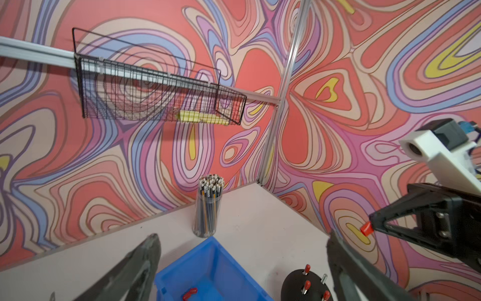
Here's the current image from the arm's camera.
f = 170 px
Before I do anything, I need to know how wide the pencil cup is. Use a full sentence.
Edge to edge, the pencil cup spans 76 mm.
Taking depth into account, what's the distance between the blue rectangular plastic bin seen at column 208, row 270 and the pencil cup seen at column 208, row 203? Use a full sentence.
Measured point to point, the blue rectangular plastic bin seen at column 208, row 270 and the pencil cup seen at column 208, row 203 are 164 mm apart.
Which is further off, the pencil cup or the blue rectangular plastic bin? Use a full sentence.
Of the pencil cup and the blue rectangular plastic bin, the one sitting further away is the pencil cup.
